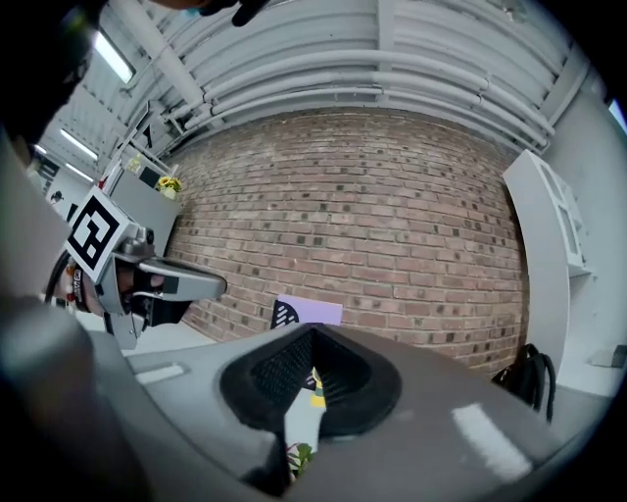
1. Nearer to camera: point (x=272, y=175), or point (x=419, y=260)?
point (x=419, y=260)
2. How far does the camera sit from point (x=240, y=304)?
64.6 cm
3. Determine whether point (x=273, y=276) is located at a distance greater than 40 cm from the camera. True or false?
true
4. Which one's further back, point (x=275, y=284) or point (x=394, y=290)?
point (x=275, y=284)
